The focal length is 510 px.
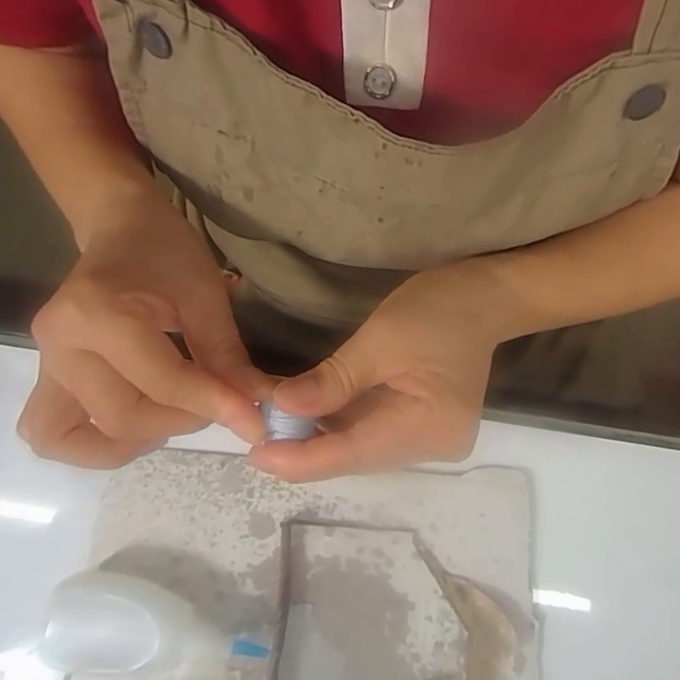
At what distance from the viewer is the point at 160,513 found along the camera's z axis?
11.32 inches

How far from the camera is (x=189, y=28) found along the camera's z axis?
19.5cm

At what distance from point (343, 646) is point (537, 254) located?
21.6 centimetres

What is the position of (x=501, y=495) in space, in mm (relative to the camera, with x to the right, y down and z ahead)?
(86, 83, 267)

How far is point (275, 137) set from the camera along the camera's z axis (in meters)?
0.208

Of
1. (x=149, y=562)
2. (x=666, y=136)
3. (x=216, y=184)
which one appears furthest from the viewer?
(x=149, y=562)

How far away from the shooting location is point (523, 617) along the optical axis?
9.95 inches

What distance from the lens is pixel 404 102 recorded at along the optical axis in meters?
0.210

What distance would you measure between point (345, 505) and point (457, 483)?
0.061 metres

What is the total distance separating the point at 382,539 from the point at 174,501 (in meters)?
0.115

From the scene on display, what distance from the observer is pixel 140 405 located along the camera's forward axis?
19.7 cm

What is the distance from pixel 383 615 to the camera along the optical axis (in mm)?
259

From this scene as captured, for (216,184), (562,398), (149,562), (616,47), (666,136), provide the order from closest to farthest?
(616,47) < (666,136) < (216,184) < (149,562) < (562,398)

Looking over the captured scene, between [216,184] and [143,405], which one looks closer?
[143,405]

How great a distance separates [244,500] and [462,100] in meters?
0.225

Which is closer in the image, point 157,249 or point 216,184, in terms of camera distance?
point 157,249

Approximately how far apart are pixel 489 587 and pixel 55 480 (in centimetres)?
24.4

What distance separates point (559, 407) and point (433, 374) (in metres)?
0.225

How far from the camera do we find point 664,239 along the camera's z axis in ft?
0.834

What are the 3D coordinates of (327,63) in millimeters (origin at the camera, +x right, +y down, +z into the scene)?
(-5, -111, 205)

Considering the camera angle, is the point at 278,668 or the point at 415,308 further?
the point at 278,668

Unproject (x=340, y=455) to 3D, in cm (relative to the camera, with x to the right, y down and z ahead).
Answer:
(0.1, 4.4, 19.5)

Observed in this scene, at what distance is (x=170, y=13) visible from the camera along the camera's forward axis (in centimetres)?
19.3
